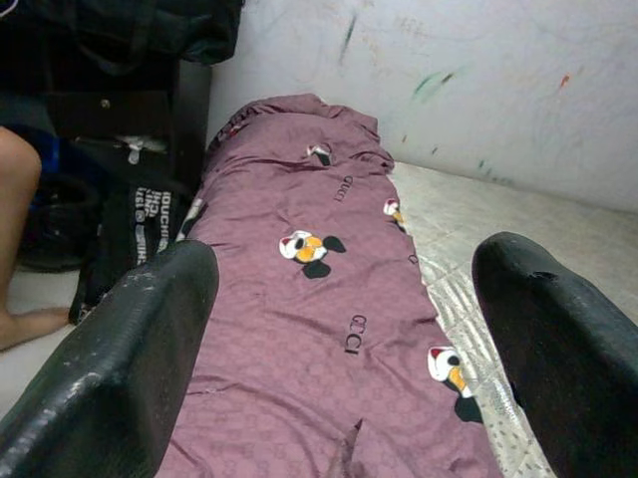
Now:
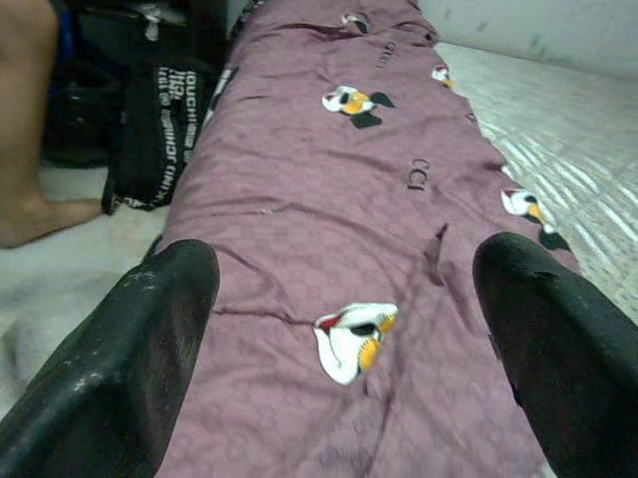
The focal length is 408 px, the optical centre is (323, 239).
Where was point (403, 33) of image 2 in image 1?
[361, 163]
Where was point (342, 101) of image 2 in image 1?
[297, 246]
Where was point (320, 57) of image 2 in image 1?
[282, 195]
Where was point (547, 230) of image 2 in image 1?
[465, 395]
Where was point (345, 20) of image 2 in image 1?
[309, 151]
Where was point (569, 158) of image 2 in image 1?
hidden
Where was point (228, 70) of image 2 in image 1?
[200, 199]
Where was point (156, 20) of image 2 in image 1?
[138, 148]
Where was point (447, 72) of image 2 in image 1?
[398, 205]
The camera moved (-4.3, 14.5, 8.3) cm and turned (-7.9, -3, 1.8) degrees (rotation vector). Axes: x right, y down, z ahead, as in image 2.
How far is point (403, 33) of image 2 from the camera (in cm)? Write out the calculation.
Same point in image 1: (361, 163)
Lens distortion: small
Without the rotation = (361, 163) rotated by (7.9, 3, -1.8) degrees = (381, 101)
Shift in y = 101 - 33 = 68 px
Pixels from centre = 101 - 239 = -138 px
Depth = (focal length × move down - pixels from centre × move ahead) / shift = (408 × 14.5 - (-138) × 8.3) / 68 = (5916 - (-1145.4)) / 68 = 7061.4 / 68 = 103.8 cm
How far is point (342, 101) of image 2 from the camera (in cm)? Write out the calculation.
Same point in image 1: (297, 246)
Lens distortion: small
Without the rotation = (297, 246) rotated by (7.9, 3, -1.8) degrees = (318, 190)
Shift in y = 190 - 101 = 89 px
Pixels from centre = 190 - 239 = -49 px
Depth = (focal length × move down - pixels from centre × move ahead) / shift = (408 × 14.5 - (-49) × 8.3) / 89 = (5916 - (-406.7)) / 89 = 6322.7 / 89 = 71.0 cm
